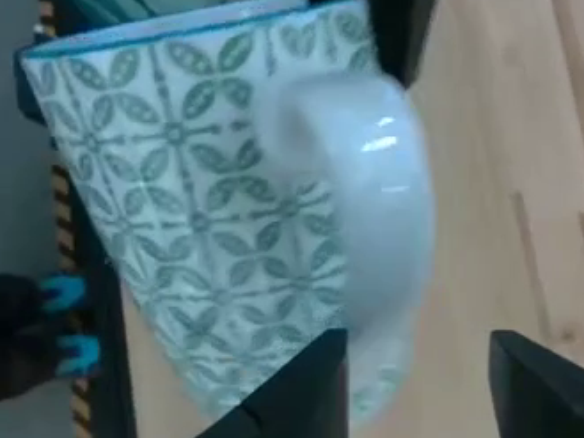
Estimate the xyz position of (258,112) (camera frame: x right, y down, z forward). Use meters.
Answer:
(-0.006, -0.021, 0.118)

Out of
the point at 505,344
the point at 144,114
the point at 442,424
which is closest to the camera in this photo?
the point at 505,344

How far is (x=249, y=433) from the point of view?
66mm

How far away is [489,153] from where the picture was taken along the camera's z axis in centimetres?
36.0

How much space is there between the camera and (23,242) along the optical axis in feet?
4.572

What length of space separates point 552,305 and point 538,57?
16.1cm

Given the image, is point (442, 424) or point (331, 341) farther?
point (442, 424)

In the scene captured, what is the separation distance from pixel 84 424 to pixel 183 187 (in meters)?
1.251

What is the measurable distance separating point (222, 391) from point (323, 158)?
8.1 centimetres

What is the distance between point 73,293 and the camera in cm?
126.3

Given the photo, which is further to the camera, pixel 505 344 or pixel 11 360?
pixel 11 360

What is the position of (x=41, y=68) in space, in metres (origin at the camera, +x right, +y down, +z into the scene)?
(-0.050, -0.030, 0.128)

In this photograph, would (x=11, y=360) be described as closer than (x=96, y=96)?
No

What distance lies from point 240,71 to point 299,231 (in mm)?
34

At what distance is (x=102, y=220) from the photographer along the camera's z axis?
141mm

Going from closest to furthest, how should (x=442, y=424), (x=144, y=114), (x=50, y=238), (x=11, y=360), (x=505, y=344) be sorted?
1. (x=505, y=344)
2. (x=144, y=114)
3. (x=442, y=424)
4. (x=11, y=360)
5. (x=50, y=238)

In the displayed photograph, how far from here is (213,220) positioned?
126 mm

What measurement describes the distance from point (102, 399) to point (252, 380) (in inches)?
47.02

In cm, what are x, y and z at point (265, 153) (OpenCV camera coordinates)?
(-0.5, -1.3, 11.9)

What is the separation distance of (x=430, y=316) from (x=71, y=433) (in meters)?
1.120

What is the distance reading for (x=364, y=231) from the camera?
4.01 inches

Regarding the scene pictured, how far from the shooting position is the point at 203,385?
15.6cm

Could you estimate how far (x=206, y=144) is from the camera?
12.0 centimetres
